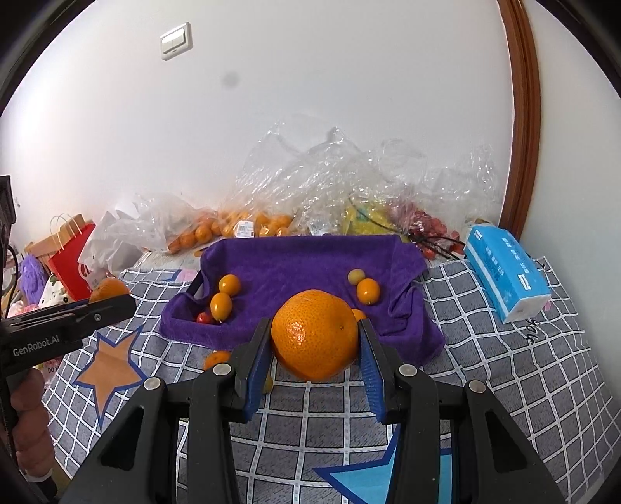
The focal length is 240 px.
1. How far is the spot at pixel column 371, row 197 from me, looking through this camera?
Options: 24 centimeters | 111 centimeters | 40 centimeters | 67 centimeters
40 centimeters
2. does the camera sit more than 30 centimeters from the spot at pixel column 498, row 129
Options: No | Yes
Yes
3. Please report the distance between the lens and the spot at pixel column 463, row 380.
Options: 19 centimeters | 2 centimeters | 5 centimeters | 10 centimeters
19 centimeters
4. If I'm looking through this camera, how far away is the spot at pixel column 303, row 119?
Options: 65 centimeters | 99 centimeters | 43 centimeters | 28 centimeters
43 centimeters
